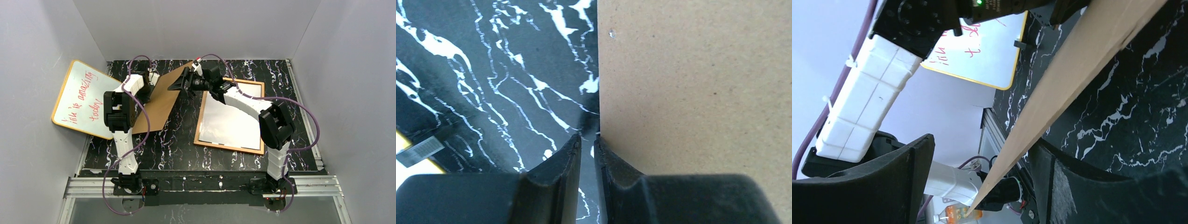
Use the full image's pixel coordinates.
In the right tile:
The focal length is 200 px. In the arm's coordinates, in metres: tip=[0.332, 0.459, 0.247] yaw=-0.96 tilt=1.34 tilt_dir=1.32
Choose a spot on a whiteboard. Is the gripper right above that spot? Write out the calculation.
Whiteboard: pixel (993, 51)
Spot straight below the gripper: (1164, 125)
Error right in the picture: about -0.319 m
Error up in the picture: about 0.154 m
Picture right, in the arm's axes = (cos(yaw), sin(yaw)) = (cos(-0.96), sin(-0.96)) = (0.574, -0.819)
Picture up, in the arm's axes = (-sin(yaw), cos(yaw)) = (0.819, 0.574)
Move = error right * picture right + error up * picture up = -0.319 * (0.574, -0.819) + 0.154 * (0.819, 0.574) = (-0.057, 0.350) m
New position = tip + move = (0.332, 0.459) + (-0.057, 0.350) = (0.275, 0.809) m
Length of the move = sqrt((-0.057)^2 + 0.350^2) = 0.355 m
Lined up (within 0.02 m)? 0.355 >= 0.02, so no
